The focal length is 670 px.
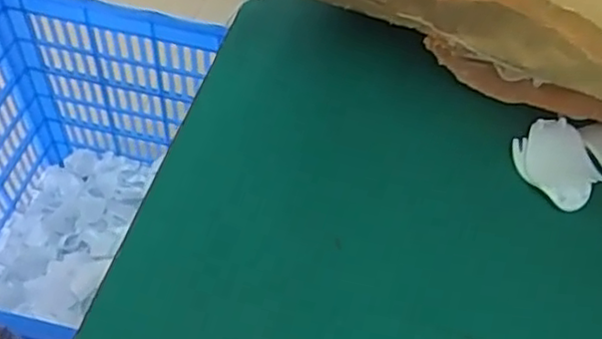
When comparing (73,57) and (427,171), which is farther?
(73,57)

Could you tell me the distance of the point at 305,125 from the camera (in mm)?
428

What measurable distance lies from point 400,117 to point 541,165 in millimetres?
87

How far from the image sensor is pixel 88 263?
3.064 feet

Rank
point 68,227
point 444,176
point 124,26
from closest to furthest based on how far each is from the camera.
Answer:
point 444,176, point 124,26, point 68,227

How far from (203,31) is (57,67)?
267mm

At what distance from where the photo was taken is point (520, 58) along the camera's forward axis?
34.9 centimetres

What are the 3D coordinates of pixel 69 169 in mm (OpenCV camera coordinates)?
(-389, -1, 1130)

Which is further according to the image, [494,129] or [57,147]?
[57,147]

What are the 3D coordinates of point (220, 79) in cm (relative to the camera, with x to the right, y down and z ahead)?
(-5.3, -5.9, 43.7)

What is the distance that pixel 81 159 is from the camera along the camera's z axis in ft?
3.73

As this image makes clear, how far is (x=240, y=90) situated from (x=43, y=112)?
752 millimetres

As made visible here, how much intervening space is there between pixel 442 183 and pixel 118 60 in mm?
681

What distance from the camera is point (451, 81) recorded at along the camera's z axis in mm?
396

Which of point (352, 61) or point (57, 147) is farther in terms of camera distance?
point (57, 147)

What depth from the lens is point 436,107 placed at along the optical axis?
39.6 cm

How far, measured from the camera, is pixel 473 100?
1.287 ft

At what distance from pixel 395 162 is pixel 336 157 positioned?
3.9 centimetres

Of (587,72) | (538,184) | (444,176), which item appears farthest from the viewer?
(444,176)

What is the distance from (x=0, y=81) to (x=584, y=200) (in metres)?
0.86

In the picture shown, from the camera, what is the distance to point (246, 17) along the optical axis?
418mm

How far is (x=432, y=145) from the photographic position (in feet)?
1.32

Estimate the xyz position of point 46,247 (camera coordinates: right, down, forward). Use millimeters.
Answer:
(-381, 117, 1006)
